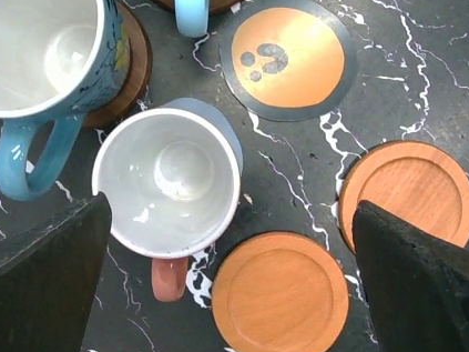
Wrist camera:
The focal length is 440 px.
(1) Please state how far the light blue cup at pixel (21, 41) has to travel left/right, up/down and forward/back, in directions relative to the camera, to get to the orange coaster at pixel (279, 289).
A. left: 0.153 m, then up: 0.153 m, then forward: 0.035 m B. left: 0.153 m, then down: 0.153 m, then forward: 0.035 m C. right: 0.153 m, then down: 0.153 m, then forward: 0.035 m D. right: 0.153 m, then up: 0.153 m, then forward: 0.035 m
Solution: C.
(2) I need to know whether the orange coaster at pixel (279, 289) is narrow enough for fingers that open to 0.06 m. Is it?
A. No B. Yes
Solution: A.
